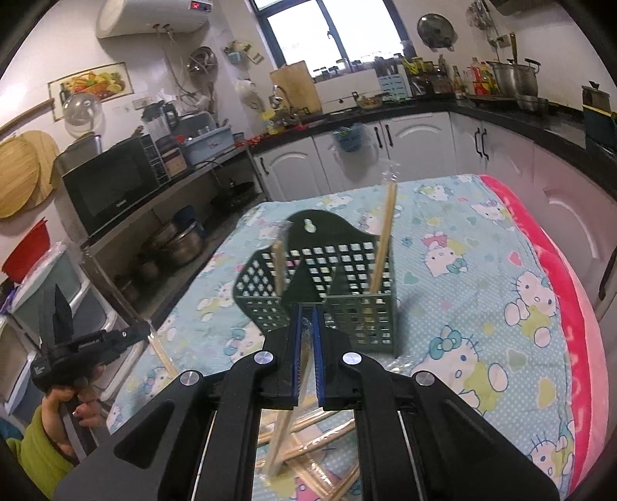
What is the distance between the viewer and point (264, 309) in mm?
259

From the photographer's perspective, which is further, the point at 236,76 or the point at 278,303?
the point at 236,76

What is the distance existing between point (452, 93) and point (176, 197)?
1964 millimetres

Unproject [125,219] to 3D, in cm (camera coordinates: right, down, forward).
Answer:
(-66.6, -12.4, 67.7)

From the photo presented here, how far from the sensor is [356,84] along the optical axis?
1427 mm

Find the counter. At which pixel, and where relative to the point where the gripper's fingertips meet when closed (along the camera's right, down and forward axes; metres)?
(463, 239), offset (0.273, -0.060, 0.219)

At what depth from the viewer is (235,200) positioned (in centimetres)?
138.1

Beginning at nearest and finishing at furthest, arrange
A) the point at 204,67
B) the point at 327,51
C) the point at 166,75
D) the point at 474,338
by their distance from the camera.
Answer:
the point at 474,338 < the point at 166,75 < the point at 204,67 < the point at 327,51

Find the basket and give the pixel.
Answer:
(347, 293)

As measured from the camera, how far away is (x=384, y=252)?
0.769ft

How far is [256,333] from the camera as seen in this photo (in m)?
0.345

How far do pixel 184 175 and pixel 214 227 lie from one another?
0.387m

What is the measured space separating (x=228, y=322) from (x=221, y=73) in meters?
1.844

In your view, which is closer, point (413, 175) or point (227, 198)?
point (413, 175)

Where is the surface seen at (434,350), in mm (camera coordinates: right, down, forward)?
(147, 112, 227)

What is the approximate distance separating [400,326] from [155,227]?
134.6 centimetres

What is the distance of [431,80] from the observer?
3.733 ft

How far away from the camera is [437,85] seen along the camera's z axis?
113.1 centimetres

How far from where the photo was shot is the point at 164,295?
85.1cm
